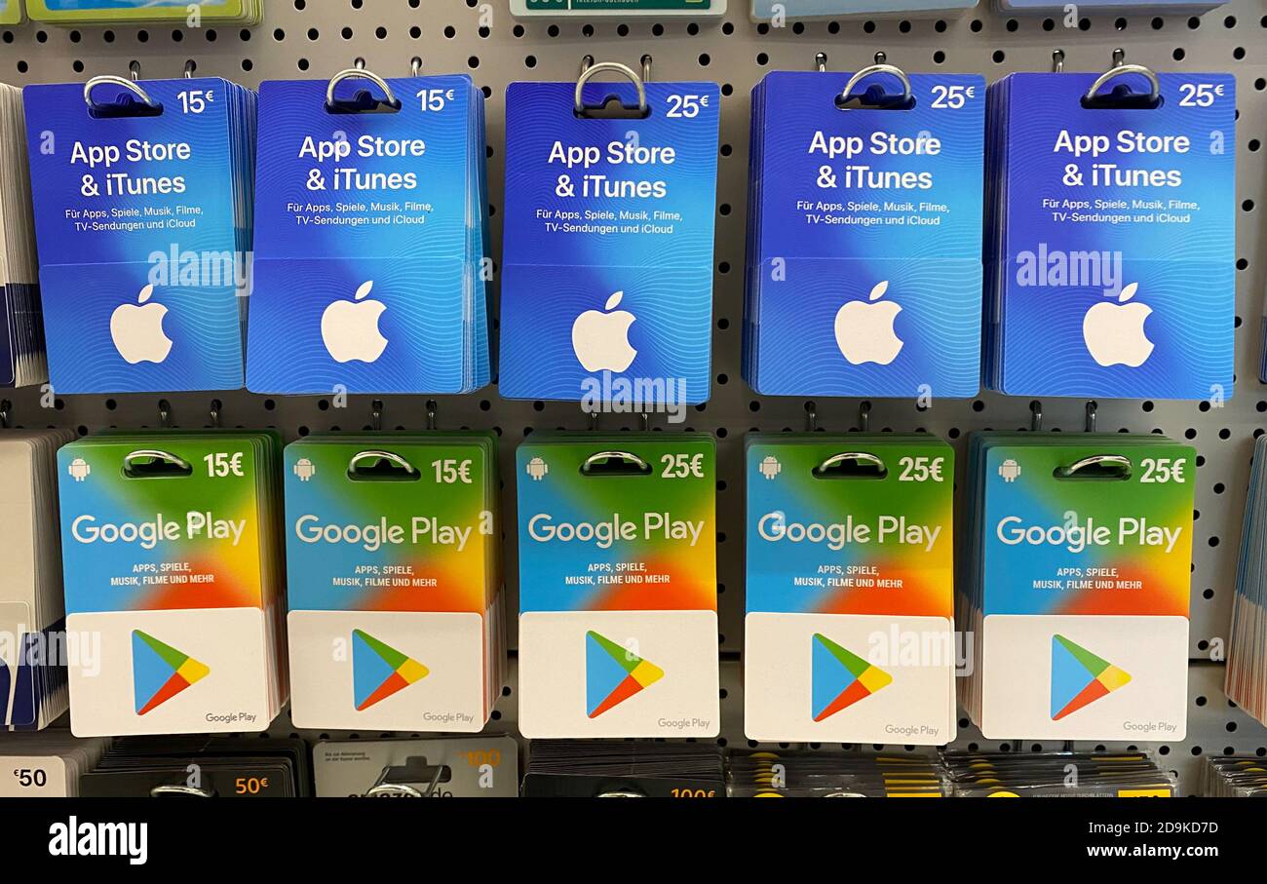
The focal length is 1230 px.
Looking through the camera, the rainbow gradient card at pixel x=850, y=588 is about 0.525 m away.
The true length of the blue gift card at pixel x=608, y=241, not its pixel size, is 0.128 m.
For the rainbow gradient card at pixel x=850, y=588, the width is 0.087 m.
The stack of gift cards at pixel x=1111, y=235 is roughly 0.099 m across.
